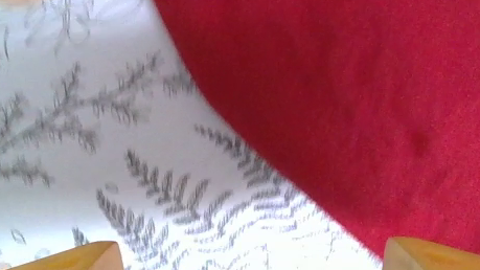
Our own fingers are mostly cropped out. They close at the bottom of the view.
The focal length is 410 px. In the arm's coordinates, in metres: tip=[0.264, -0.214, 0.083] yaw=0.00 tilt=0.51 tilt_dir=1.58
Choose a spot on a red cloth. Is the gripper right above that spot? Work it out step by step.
Red cloth: pixel (370, 13)
Spot straight below the gripper: (252, 207)
Error right in the picture: about 0.046 m
Error up in the picture: about 0.073 m
Picture right, in the arm's axes = (cos(yaw), sin(yaw)) = (cos(0.00), sin(0.00)) = (1.000, 0.000)
Picture up, in the arm's axes = (-sin(yaw), cos(yaw)) = (0.000, 1.000)
Move = error right * picture right + error up * picture up = 0.046 * (1.000, 0.000) + 0.073 * (0.000, 1.000) = (0.046, 0.073) m
New position = tip + move = (0.264, -0.214) + (0.046, 0.073) = (0.310, -0.141) m
Distance to move = sqrt(0.046^2 + 0.073^2) = 0.086 m
Lined up (within 0.02 m)? 0.086 >= 0.02, so no
